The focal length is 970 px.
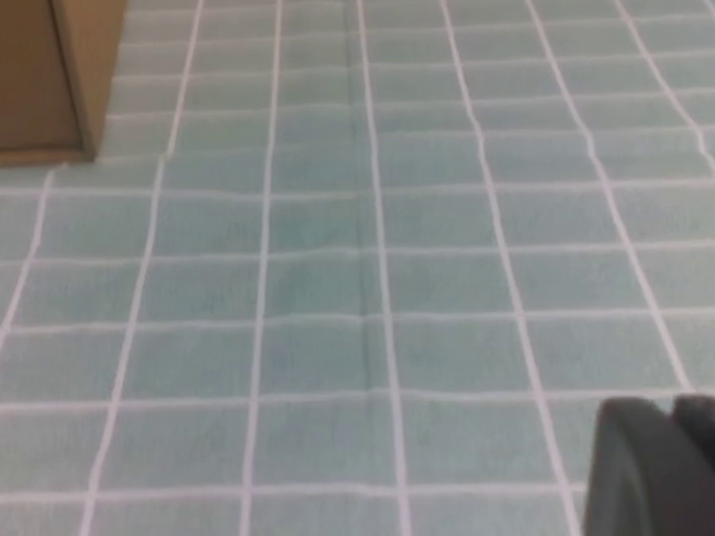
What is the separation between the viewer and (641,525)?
0.082 m

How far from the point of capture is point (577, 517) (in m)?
0.238

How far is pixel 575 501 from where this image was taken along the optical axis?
0.795 ft

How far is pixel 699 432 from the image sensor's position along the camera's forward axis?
0.343 ft
